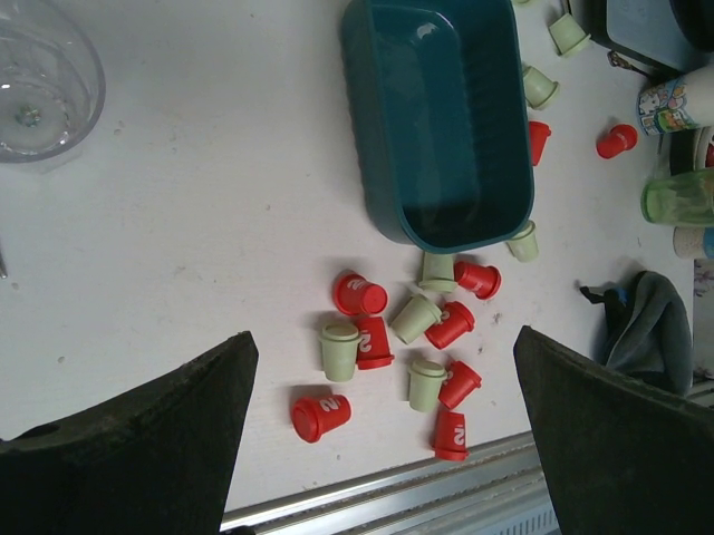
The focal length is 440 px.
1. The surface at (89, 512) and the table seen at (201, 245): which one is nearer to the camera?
the surface at (89, 512)
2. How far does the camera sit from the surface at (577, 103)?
around 56.0cm
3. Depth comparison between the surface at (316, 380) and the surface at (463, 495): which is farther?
the surface at (463, 495)
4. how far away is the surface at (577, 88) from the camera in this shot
around 55.8cm
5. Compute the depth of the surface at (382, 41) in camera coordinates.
around 40.0cm
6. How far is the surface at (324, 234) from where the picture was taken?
around 38.1cm
